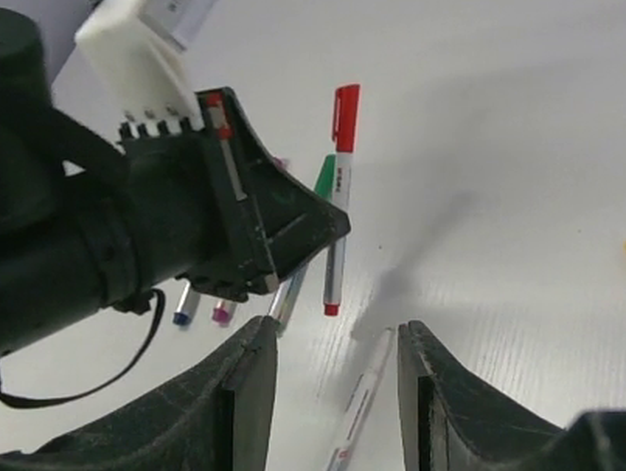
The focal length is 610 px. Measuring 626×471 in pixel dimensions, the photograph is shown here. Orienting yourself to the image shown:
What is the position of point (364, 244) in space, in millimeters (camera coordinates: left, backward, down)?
(-35, -415, 7)

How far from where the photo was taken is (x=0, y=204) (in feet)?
0.680

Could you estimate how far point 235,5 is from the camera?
2.181 ft

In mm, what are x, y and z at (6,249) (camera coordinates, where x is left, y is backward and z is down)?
(110, -228, 5)

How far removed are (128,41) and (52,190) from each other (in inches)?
2.86

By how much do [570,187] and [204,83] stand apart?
1.261ft

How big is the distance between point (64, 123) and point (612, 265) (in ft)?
0.910

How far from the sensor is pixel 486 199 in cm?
38.6

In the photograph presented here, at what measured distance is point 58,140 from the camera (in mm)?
211

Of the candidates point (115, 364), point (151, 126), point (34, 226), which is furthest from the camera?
point (115, 364)

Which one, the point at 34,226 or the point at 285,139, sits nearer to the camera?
the point at 34,226

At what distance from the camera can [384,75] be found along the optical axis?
0.495 meters

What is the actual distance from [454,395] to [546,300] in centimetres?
26.3

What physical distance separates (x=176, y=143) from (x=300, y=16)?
1.193 ft

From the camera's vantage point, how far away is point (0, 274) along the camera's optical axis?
0.738 ft

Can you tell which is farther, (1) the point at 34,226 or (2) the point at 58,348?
(2) the point at 58,348

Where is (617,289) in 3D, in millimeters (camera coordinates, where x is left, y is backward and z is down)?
(-164, -316, 29)

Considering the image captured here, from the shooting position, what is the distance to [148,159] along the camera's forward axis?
28.5 centimetres

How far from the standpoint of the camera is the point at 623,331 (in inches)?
11.93

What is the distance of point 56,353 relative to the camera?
1.672 ft

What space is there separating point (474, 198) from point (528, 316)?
92 mm

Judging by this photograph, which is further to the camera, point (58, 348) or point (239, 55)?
point (239, 55)

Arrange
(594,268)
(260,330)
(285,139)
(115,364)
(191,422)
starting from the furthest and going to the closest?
(285,139), (115,364), (594,268), (260,330), (191,422)
